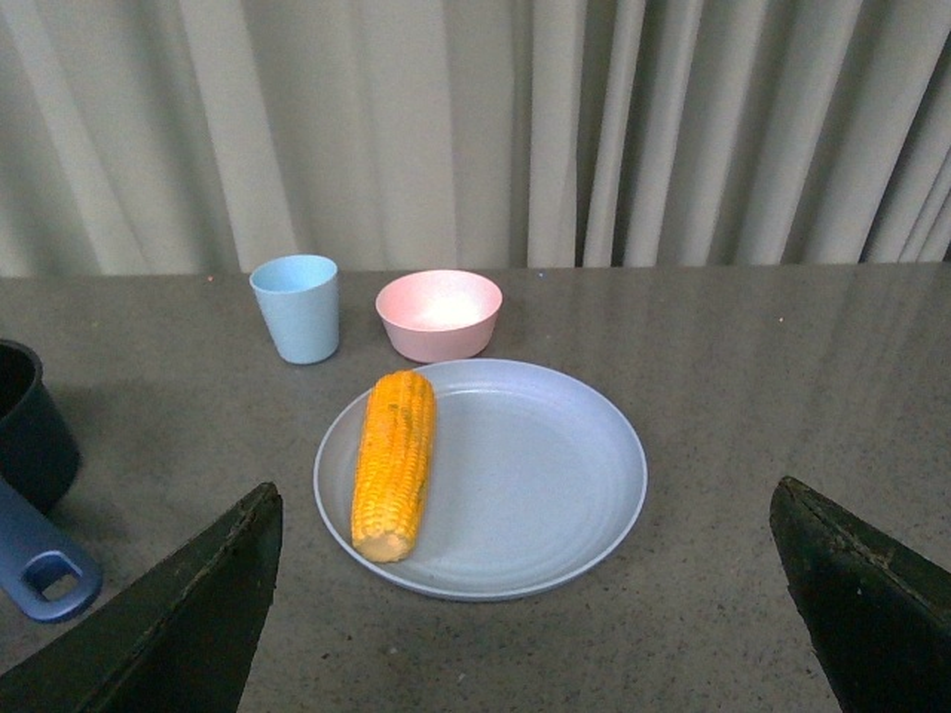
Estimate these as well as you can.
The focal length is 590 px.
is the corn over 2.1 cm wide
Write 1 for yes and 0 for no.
1
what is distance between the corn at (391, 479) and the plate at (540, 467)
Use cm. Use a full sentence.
The direct distance between the corn at (391, 479) and the plate at (540, 467) works out to 11.8 cm.
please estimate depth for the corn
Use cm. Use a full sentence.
The camera is separated from the corn by 36.2 cm.
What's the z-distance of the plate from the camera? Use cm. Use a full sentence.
The estimated depth of the plate from the camera is 42.8 cm.
